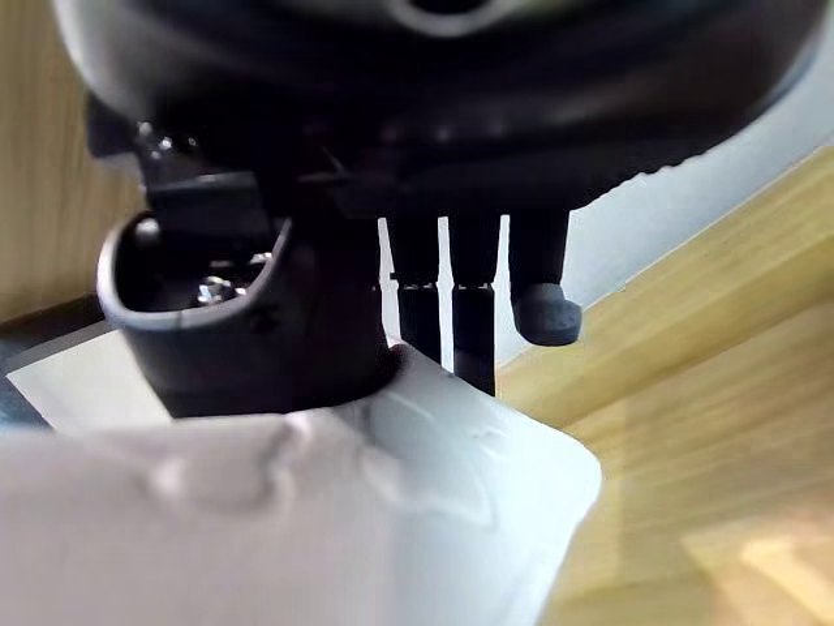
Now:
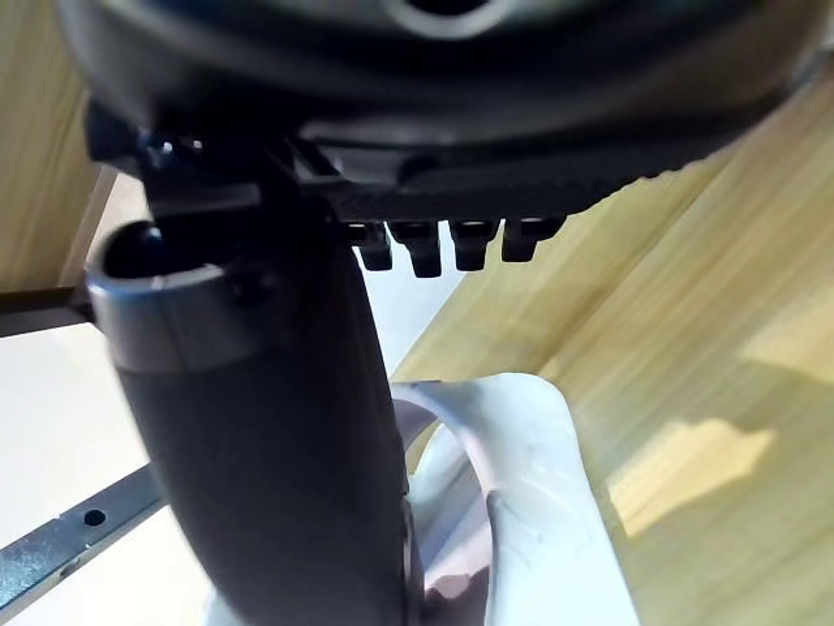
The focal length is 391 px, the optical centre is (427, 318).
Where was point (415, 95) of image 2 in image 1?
on the gripper
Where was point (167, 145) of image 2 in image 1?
on the gripper
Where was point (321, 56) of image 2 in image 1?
on the gripper
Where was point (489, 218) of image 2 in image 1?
on the gripper
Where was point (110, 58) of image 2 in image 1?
on the gripper
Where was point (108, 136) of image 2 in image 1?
on the gripper
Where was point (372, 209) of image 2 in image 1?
on the gripper
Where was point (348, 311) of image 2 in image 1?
on the gripper
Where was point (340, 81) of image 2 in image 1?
on the gripper
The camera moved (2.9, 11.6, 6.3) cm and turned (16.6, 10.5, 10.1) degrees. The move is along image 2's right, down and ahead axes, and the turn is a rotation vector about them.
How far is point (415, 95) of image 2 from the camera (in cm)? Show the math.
In image 1: it moves with the camera, so can't triangulate
Estimated depth ≈ 4.6 cm
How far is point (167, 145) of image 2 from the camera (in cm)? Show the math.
In image 1: it moves with the camera, so can't triangulate
Estimated depth ≈ 4.8 cm
